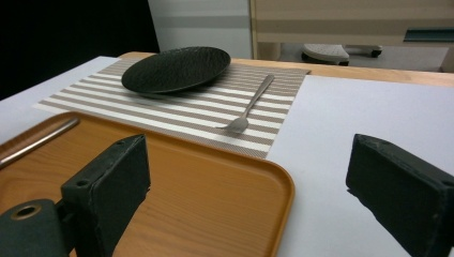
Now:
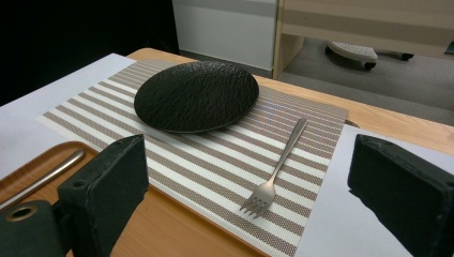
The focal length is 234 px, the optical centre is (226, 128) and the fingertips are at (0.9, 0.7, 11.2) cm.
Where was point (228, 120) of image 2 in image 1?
[205, 80]
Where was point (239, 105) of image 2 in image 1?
[214, 71]
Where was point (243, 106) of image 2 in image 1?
[217, 70]
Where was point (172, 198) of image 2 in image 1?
[163, 135]
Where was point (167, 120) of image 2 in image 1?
[152, 88]
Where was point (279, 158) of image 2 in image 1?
[249, 102]
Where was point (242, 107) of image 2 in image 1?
[216, 71]
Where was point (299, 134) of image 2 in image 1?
[267, 85]
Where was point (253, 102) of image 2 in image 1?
[225, 66]
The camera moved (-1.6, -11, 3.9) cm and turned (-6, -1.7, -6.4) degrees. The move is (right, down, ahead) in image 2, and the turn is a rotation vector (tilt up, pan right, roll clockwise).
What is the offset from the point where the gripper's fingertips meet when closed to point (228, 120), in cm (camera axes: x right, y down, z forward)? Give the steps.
Match in image 1: (205, 80)
Lens distortion: small
Without the rotation = (205, 80) rotated by (6, 1.7, 6.4) degrees = (218, 52)
Disparity in y = 52 - 120 = -68 px
Pixels from centre = 52 - 128 = -76 px
Depth = (focal length * move down - pixels from centre * move ahead) / disparity = (234 * (-11) - (-76) * 3.9) / (-68) = (-2574 - (-296.4)) / (-68) = -2277.6 / (-68) = 33.5 cm
Right of the camera = (x - centre x) * depth / focal length = (228 - 226) * 33.5 / 234 = 0.3 cm
Down from the camera = (y - centre y) * depth / focal length = (120 - 128) * 33.5 / 234 = -1.1 cm
From the fingertips = (right, down, depth) - fingertips = (0.3, -1.1, 33.5) - (0.9, 0.7, 11.2) = (-0.6, -1.8, 22.3) cm
Between the fingers? no
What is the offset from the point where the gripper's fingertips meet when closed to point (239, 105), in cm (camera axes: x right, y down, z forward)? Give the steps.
Match in image 1: (214, 71)
Lens distortion: small
Without the rotation = (214, 71) rotated by (6, 1.7, 6.4) degrees = (229, 44)
Disparity in y = 44 - 105 = -61 px
Pixels from centre = 44 - 128 = -84 px
Depth = (focal length * move down - pixels from centre * move ahead) / disparity = (234 * (-11) - (-84) * 3.9) / (-61) = (-2574 - (-327.6)) / (-61) = -2246.4 / (-61) = 36.8 cm
Right of the camera = (x - centre x) * depth / focal length = (239 - 226) * 36.8 / 234 = 2.0 cm
Down from the camera = (y - centre y) * depth / focal length = (105 - 128) * 36.8 / 234 = -3.6 cm
From the fingertips = (right, down, depth) - fingertips = (2.0, -3.6, 36.8) - (0.9, 0.7, 11.2) = (1.1, -4.3, 25.6) cm
Between the fingers? no
